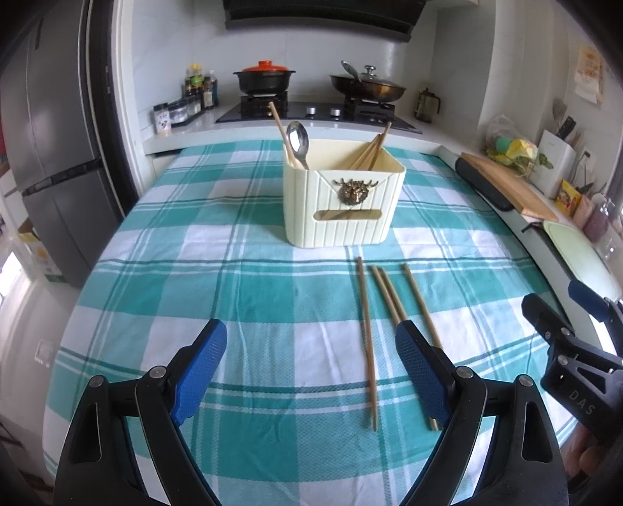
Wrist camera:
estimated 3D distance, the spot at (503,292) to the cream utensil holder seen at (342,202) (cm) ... 31
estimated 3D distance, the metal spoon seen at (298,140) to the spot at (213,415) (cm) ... 38
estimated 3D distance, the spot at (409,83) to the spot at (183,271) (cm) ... 138
